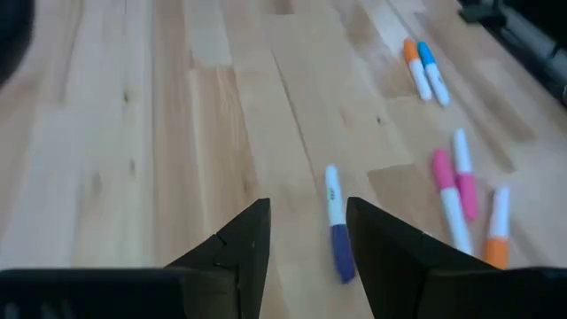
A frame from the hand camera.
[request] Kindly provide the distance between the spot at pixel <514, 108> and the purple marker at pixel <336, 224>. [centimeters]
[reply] About 23.4 centimeters
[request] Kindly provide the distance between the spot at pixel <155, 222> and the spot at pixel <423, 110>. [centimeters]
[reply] About 25.4 centimeters
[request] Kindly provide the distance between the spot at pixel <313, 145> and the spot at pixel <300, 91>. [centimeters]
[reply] About 6.4 centimeters
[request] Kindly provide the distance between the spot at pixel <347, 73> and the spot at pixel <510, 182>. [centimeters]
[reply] About 17.5 centimeters
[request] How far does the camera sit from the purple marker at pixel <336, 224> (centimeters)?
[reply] About 20.0 centimeters
